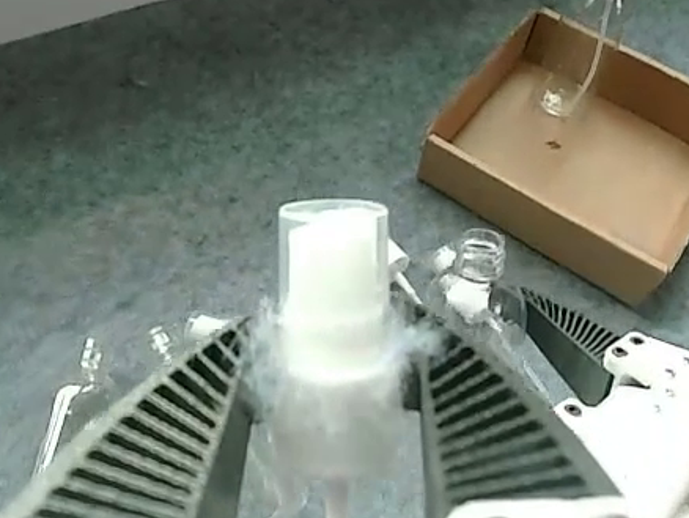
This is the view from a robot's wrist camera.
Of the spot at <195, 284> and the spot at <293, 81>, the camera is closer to the spot at <195, 284>.
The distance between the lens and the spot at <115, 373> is 37.1 cm.
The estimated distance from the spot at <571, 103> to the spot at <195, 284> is 27.9 cm.
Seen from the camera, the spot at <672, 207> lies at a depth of 45.4 cm.
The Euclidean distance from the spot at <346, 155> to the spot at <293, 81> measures 7.4 cm.
